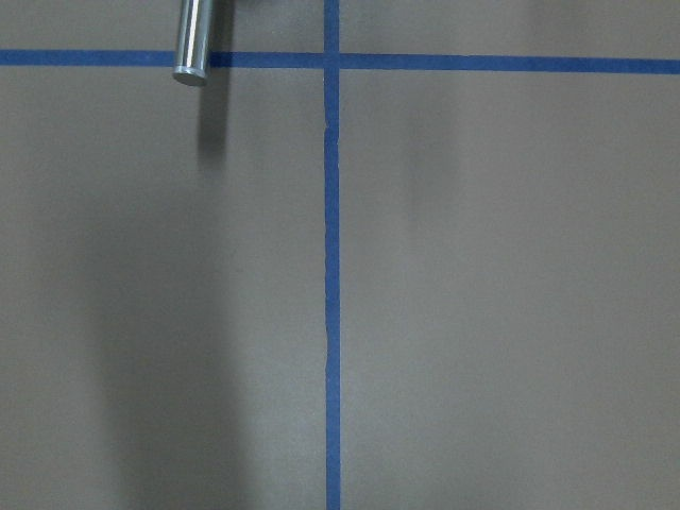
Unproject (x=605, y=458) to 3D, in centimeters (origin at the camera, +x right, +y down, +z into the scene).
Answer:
(19.1, 14.9, 35.5)

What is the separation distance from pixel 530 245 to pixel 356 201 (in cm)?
12.5

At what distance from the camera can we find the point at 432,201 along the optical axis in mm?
334

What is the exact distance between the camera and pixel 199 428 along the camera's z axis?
1.099 feet

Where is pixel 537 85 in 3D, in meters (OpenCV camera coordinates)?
(0.133, -0.114, 0.333)

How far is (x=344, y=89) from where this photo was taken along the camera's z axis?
325mm

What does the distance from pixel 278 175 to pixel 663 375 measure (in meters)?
0.309

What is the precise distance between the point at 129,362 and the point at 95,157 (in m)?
0.137

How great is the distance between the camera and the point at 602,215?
342 millimetres

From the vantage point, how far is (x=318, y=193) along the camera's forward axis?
0.329 meters

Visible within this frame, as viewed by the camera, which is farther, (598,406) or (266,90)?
(598,406)

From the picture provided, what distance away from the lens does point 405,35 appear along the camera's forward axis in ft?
1.065

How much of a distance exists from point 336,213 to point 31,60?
0.712 feet

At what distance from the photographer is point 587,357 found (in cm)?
34.9

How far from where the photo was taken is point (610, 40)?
33.4 centimetres

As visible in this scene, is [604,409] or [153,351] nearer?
[153,351]

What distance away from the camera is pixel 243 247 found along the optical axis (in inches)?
12.92

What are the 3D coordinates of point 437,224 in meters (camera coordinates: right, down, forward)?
(0.065, -0.020, 0.335)

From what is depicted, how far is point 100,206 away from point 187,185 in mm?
58

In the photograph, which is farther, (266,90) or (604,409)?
(604,409)

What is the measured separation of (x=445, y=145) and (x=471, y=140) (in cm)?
1.8
